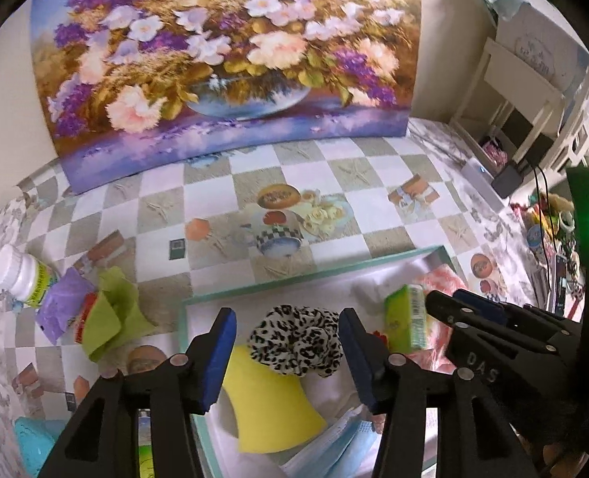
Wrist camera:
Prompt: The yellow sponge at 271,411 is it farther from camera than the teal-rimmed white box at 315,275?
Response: nope

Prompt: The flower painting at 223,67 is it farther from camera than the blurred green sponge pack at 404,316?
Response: yep

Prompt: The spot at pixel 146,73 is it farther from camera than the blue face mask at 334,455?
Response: yep

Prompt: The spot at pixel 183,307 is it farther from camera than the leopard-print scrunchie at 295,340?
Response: yep

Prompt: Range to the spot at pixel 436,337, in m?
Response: The distance from the camera to the spot at pixel 436,337 is 0.190 m.

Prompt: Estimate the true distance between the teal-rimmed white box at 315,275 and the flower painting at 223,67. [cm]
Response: The estimated distance from the flower painting at 223,67 to the teal-rimmed white box at 315,275 is 27.8 cm.

